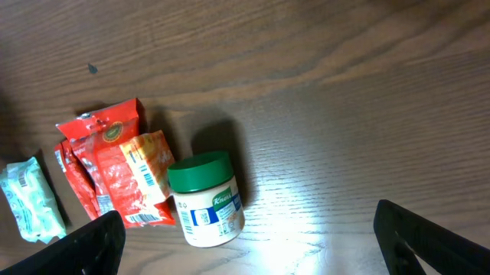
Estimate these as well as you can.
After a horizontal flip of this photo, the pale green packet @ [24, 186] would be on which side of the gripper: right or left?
right
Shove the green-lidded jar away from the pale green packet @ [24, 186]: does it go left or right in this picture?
right
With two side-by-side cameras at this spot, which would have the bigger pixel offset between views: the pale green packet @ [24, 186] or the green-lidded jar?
the green-lidded jar
